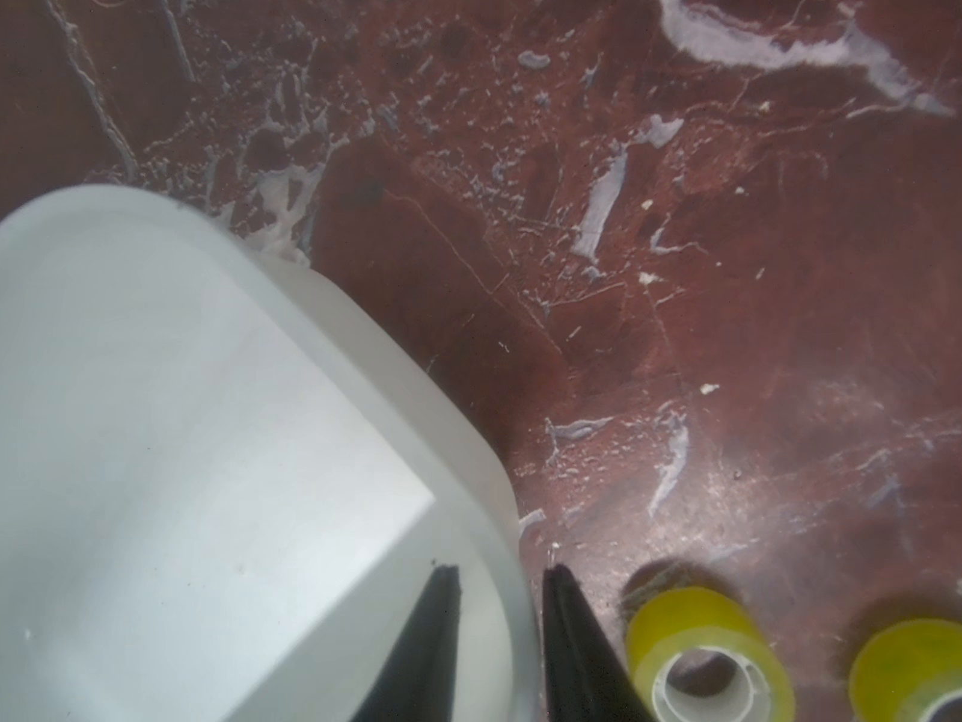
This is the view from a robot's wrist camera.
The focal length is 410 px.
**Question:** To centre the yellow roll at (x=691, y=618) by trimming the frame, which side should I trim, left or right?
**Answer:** left

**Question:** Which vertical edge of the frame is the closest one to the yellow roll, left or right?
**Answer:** right

